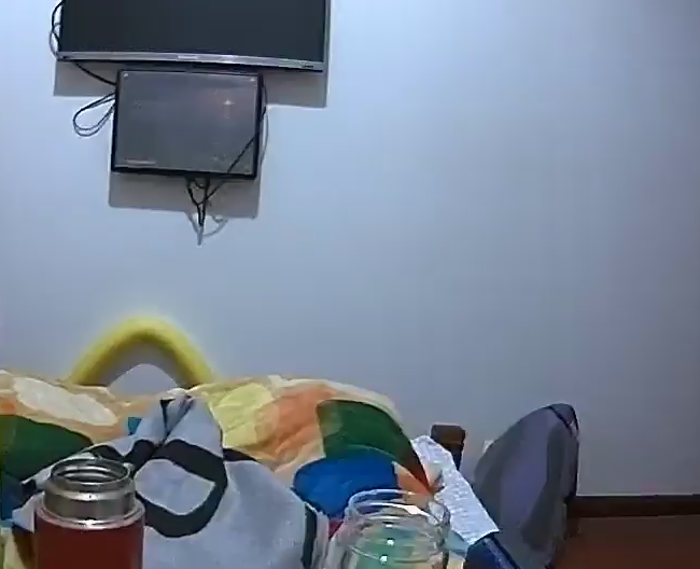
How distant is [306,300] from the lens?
74.87 inches

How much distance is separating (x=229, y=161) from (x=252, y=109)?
156 millimetres

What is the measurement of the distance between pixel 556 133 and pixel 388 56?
0.56 m

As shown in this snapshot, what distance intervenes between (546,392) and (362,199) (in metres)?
0.84

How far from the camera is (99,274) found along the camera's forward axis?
1.80 m

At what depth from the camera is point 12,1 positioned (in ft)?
5.47

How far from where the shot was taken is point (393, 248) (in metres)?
1.92

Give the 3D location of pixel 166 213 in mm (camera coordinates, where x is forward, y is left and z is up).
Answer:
(1814, 508, 202)

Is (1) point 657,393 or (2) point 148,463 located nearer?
(2) point 148,463

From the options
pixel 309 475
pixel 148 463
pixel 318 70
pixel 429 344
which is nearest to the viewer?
pixel 148 463

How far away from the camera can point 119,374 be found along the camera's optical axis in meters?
1.83

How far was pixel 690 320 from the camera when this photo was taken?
83.41 inches

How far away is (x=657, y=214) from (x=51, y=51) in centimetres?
195.0

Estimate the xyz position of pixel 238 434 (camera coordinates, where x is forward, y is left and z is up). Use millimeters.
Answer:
(1036, 175, -240)

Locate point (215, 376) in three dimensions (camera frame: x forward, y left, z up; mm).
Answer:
(1883, 385, -266)

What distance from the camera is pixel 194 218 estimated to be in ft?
6.00

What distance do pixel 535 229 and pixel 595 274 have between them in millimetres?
256

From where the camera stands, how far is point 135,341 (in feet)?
5.99

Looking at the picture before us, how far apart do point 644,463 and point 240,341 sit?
1478 mm

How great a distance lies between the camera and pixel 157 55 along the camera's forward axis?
1704 millimetres

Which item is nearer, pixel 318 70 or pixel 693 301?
pixel 318 70

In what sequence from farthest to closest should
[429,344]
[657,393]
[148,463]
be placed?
1. [657,393]
2. [429,344]
3. [148,463]

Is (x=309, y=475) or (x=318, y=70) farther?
(x=318, y=70)
